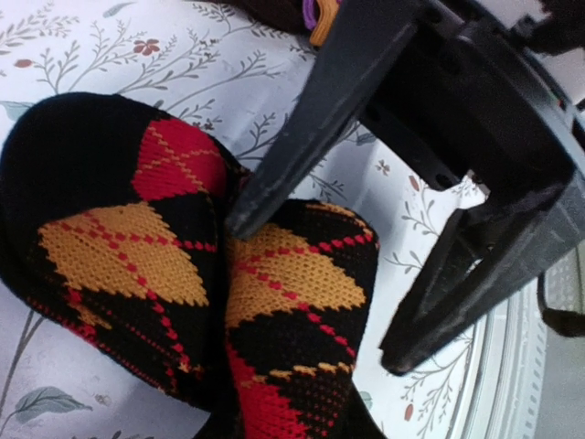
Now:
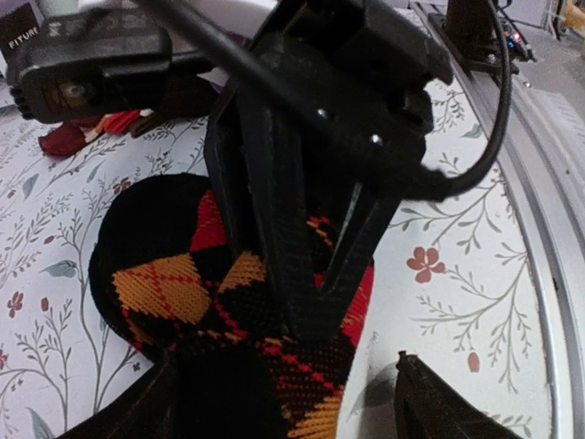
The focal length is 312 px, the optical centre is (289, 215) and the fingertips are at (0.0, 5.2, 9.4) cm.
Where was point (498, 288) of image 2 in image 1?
[445, 359]
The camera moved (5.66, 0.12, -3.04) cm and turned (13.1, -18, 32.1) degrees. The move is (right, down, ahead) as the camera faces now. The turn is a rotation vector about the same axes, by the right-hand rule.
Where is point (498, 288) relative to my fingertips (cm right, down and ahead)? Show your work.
Same point in image 1: (445, 359)
Lens distortion: too large to triangulate
Depth by eye ≈ 11.7 cm
Right of the camera ≈ 9.5 cm
Down from the camera ≈ 3.3 cm
From the fingertips = (right, down, depth) - fingertips = (9.5, 3.3, 11.7) - (0.0, 5.2, 9.4) = (9.5, -1.9, 2.3) cm
Would the fingertips close on that exact spot? no
